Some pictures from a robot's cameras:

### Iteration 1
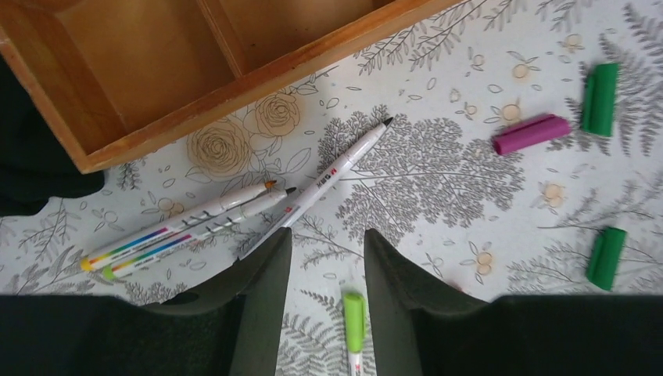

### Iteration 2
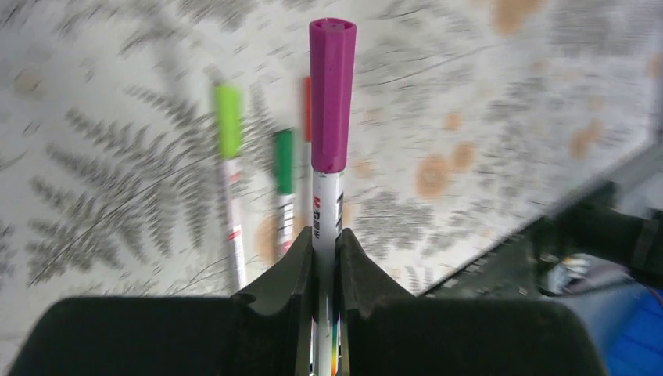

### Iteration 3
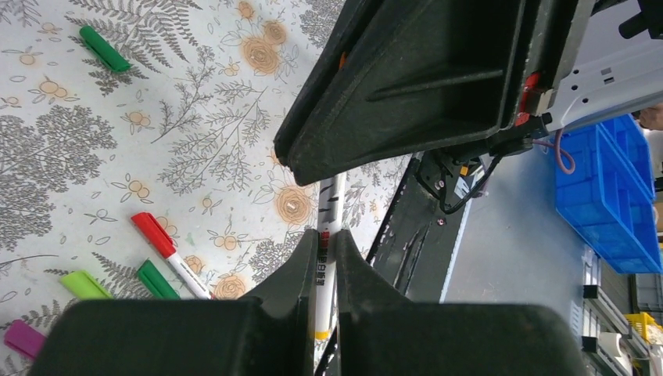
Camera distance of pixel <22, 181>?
approx. 235 millimetres

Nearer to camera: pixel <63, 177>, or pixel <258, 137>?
pixel <63, 177>

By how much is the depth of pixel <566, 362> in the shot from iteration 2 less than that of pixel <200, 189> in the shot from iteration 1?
180 millimetres

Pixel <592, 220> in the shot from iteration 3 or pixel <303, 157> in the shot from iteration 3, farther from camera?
pixel <592, 220> in the shot from iteration 3

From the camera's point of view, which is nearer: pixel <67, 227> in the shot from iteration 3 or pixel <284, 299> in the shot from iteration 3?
pixel <284, 299> in the shot from iteration 3

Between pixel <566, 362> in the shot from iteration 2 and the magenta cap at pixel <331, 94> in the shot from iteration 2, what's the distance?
approx. 74 millimetres

